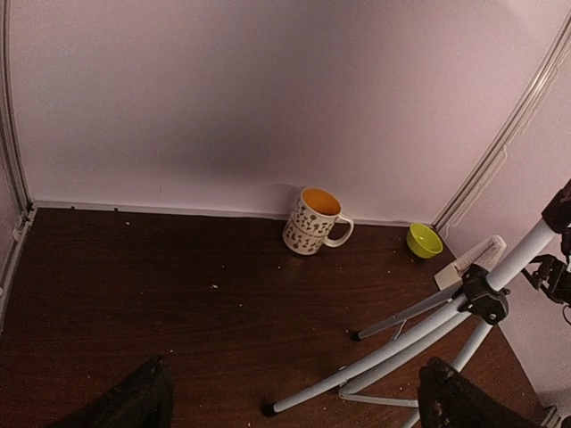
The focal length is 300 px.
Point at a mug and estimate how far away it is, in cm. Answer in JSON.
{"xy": [310, 223], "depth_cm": 56.9}
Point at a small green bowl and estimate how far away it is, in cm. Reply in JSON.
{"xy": [423, 241], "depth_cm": 81.3}
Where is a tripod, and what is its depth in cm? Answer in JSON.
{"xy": [480, 293], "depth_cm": 21.9}
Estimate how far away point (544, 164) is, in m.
0.641
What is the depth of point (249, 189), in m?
0.645
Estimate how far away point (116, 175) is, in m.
0.511
